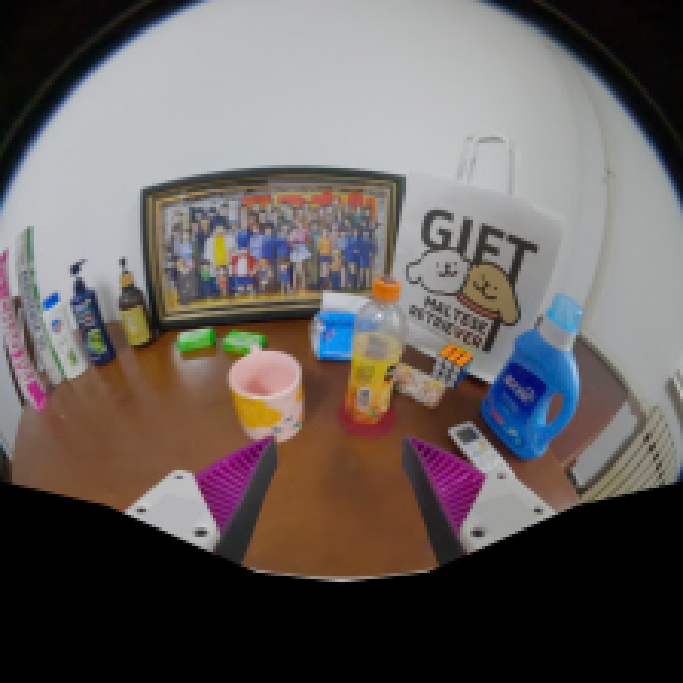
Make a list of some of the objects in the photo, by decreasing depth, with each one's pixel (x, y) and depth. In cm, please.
framed group photo: [263, 242]; 53.8 cm
green small packet: [239, 343]; 49.8 cm
green small packet: [193, 339]; 49.3 cm
blue tissue pack: [333, 330]; 49.0 cm
rubik's cube: [452, 361]; 44.1 cm
brown pump bottle: [132, 303]; 42.6 cm
white gift bag: [474, 266]; 41.2 cm
pink mug: [266, 385]; 38.2 cm
white remote control: [474, 446]; 33.8 cm
blue detergent bottle: [541, 364]; 28.5 cm
orange drink bottle: [379, 327]; 27.7 cm

